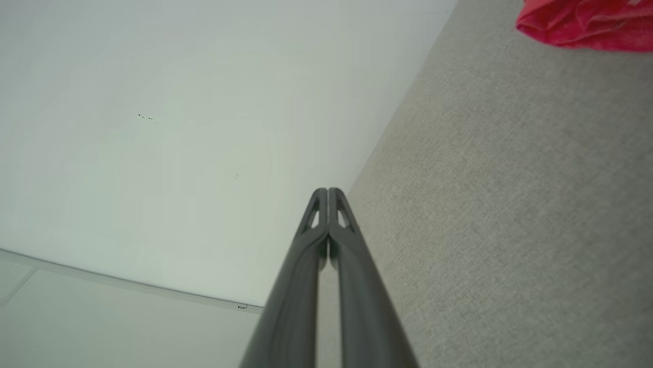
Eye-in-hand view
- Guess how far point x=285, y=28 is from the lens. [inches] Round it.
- 16 in
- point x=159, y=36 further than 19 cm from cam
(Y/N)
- Y
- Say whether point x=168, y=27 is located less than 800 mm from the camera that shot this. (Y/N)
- Y
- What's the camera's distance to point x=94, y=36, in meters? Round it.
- 0.39 m
